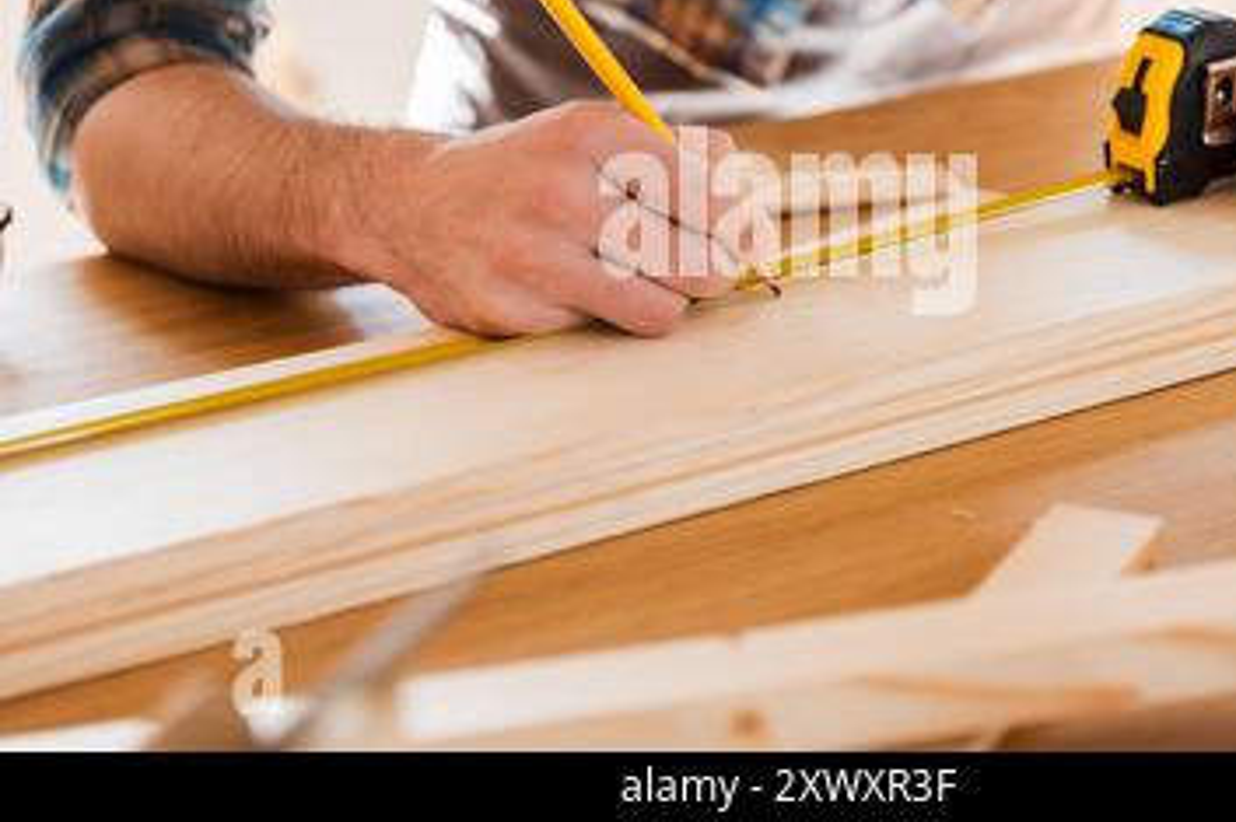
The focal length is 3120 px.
> Let me know the depth of the yellow pencil. No need to be exact.
46 inches
